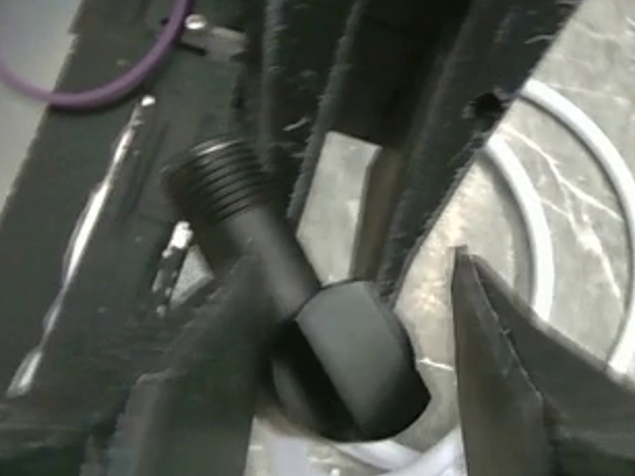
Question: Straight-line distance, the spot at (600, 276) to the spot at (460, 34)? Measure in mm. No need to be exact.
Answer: 436 millimetres.

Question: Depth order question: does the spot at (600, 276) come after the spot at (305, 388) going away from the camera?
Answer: Yes.

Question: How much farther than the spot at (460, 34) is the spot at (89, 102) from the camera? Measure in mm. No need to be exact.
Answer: 381 millimetres.

